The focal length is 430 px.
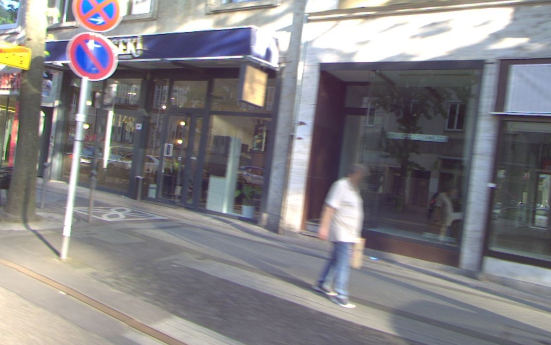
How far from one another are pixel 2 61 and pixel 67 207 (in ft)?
11.8

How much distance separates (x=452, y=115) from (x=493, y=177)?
21.4 feet

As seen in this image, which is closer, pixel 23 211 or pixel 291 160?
pixel 23 211

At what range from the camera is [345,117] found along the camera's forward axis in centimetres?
1008

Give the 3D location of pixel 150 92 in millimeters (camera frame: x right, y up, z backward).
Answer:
(-3493, 2149, -12330)

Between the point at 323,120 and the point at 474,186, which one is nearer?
the point at 474,186

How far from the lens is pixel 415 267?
7455 millimetres

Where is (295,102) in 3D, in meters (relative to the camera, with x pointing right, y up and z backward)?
(0.44, 1.42, -9.14)

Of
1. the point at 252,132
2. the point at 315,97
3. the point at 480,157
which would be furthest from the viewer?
the point at 252,132

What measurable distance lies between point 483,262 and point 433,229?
12.0ft

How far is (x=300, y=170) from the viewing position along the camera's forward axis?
9.02 m

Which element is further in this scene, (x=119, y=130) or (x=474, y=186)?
(x=119, y=130)

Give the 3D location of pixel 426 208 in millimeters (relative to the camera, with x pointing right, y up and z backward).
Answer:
(3286, -756, -9245)

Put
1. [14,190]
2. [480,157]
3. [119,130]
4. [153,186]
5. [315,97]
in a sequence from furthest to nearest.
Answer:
1. [119,130]
2. [153,186]
3. [315,97]
4. [14,190]
5. [480,157]

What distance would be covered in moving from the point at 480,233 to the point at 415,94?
186 inches

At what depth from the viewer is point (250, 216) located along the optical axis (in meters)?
10.5

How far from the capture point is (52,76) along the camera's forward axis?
53.2 feet

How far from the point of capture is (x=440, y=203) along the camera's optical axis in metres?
10.6

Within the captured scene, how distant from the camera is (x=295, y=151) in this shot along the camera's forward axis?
911cm

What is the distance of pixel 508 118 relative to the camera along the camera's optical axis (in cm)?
682

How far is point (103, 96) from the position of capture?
13442mm

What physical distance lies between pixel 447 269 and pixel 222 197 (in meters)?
5.54

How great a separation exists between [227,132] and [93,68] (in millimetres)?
13276
